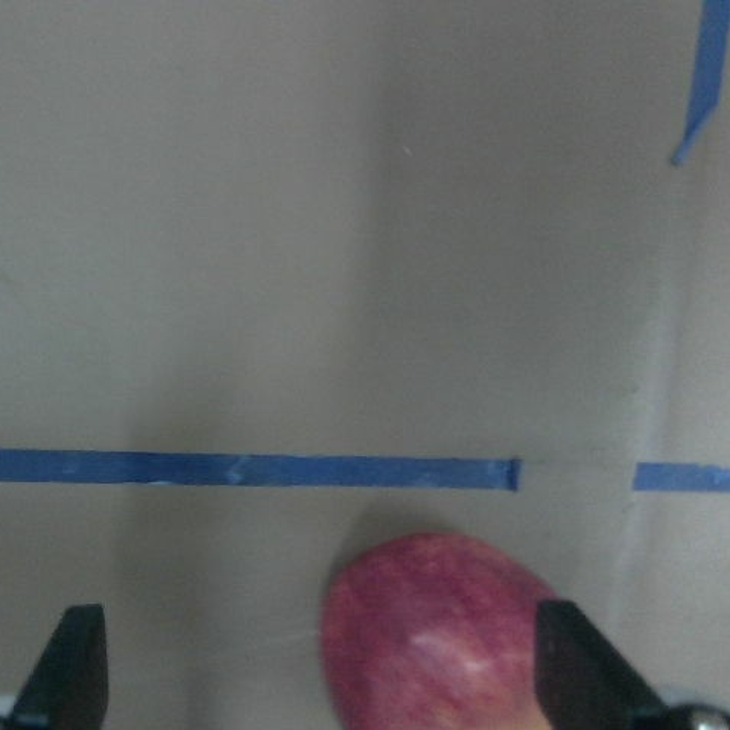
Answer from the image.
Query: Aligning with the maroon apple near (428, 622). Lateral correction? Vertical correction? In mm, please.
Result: right 31 millimeters, down 12 millimeters
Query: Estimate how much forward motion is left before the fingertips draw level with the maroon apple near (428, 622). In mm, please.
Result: 23 millimeters
